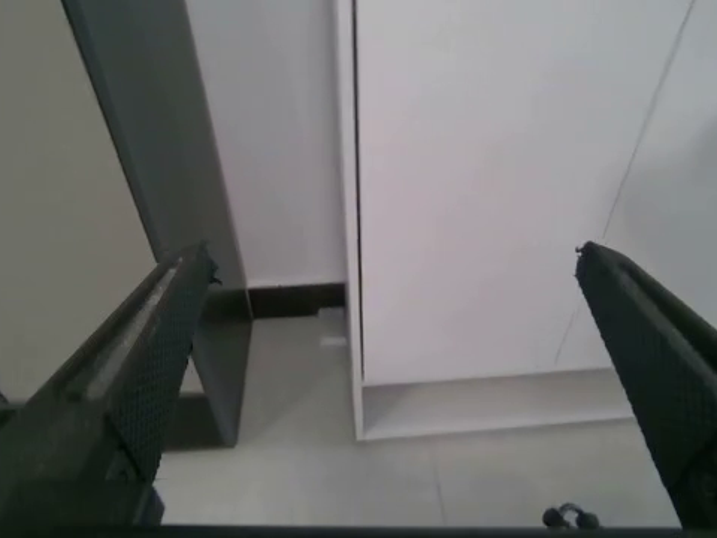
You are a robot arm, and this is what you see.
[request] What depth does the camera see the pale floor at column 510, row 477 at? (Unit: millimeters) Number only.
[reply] 495
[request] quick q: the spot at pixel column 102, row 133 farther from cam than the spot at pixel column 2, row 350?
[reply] no
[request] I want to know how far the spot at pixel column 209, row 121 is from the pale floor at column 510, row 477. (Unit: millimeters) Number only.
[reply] 477
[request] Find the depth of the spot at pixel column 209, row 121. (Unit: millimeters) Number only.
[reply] 493
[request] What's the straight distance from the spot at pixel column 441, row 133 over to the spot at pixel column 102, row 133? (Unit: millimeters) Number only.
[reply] 200
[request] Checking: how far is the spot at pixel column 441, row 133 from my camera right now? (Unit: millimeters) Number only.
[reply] 301
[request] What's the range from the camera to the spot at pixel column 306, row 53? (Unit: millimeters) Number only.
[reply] 458
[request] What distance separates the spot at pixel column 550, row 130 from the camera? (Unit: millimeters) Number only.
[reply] 306
